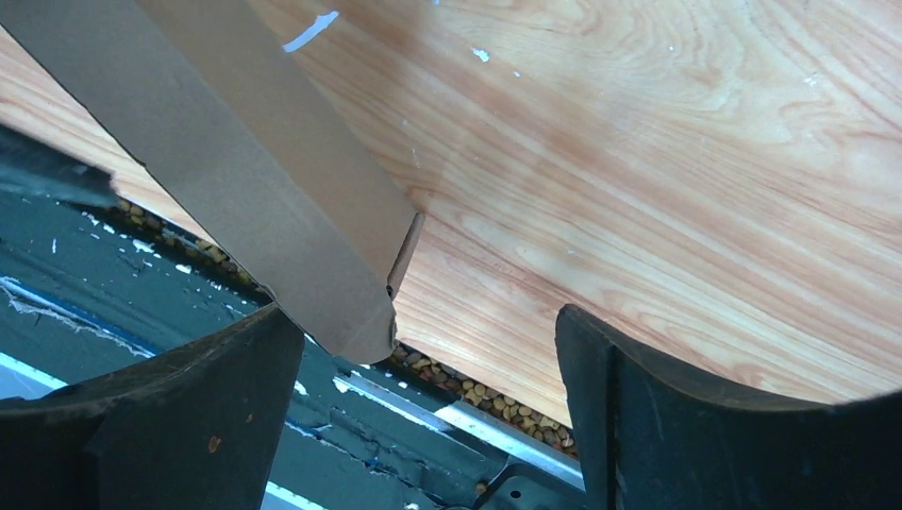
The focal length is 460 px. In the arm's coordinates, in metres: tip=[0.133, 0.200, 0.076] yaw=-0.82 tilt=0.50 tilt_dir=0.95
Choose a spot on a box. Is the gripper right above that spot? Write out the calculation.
Box: pixel (177, 68)
Going straight down, the gripper lands at: (450, 239)
Error right in the image ≈ -0.051 m
Error up in the image ≈ 0.074 m
Image right, in the arm's axes = (cos(yaw), sin(yaw)) = (cos(-0.82), sin(-0.82)) = (0.682, -0.731)
Image up, in the arm's axes = (-sin(yaw), cos(yaw)) = (0.731, 0.682)
Move = error right · image right + error up · image up = -0.051 · (0.682, -0.731) + 0.074 · (0.731, 0.682) = (0.019, 0.088) m
Target = tip + move = (0.133, 0.200) + (0.019, 0.088) = (0.152, 0.288) m
Length of the move = √(0.019² + 0.088²) = 0.090 m
Lined up (within 0.02 m)? 0.090 ≥ 0.02, so no
